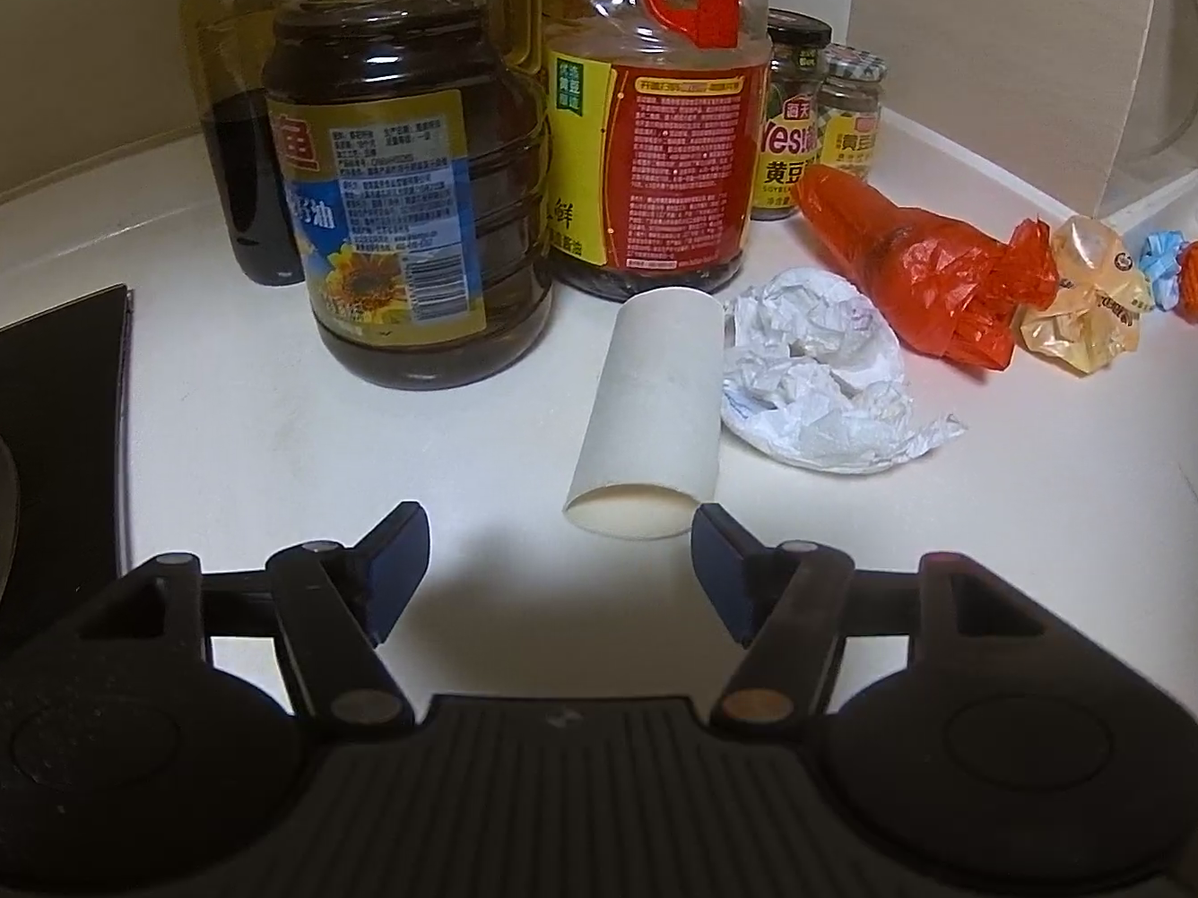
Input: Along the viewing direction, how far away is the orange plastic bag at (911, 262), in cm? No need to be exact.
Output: Close to 28cm.
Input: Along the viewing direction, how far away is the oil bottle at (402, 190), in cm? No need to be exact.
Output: Close to 22cm.
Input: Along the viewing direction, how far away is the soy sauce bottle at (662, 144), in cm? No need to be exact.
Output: Close to 27cm.
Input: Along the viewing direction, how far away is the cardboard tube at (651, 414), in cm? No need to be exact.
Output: Close to 23cm.
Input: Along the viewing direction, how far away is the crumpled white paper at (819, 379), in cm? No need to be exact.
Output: Close to 24cm.
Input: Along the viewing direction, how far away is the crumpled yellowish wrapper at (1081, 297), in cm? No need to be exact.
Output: Close to 27cm.
